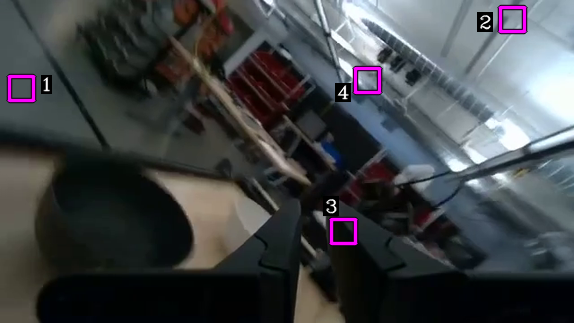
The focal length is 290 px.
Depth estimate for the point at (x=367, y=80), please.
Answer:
About 4.03 m.
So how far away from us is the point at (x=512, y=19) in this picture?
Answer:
2.05 m, roughly.
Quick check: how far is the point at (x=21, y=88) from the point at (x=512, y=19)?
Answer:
Roughly 3.28 m in a straight line.
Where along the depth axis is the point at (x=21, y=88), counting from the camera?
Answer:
The depth is 1.74 m.
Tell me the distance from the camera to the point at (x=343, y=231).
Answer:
Estimated at 0.08 m.
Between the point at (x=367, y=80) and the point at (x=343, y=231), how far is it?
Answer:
It's about 4.26 m.
